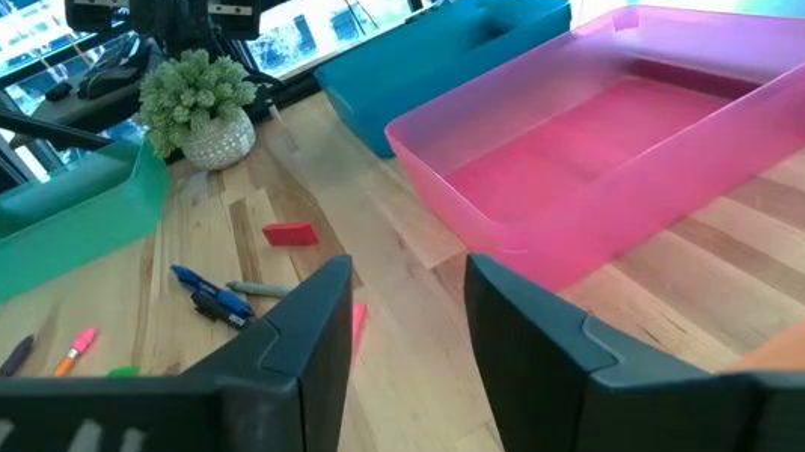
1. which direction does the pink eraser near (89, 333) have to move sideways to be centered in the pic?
right
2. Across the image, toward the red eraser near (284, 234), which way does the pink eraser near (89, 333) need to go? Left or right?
right
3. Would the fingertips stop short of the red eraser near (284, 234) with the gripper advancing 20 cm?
yes
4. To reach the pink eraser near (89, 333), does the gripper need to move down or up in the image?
down
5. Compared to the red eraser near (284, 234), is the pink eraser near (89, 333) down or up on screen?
down
